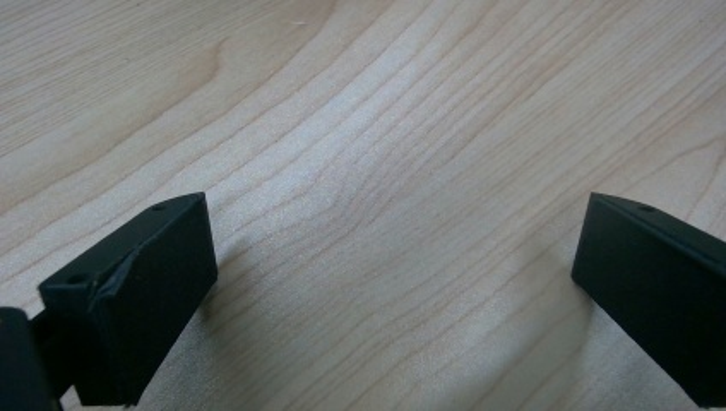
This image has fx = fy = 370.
**Does the point at 452,95 or the point at 69,336 sit farther from the camera?**
the point at 452,95

**I wonder if the point at 125,35 is further away from the camera than the point at 110,262. Answer yes or no.**
yes

**What's the camera depth reading for the point at 202,127 in metres?**
0.154 meters

**What's the camera's distance to the point at 233,76 in metres?**
0.165 meters

**distance from the point at 202,127 to the point at 110,262 in metres?**
0.104 meters

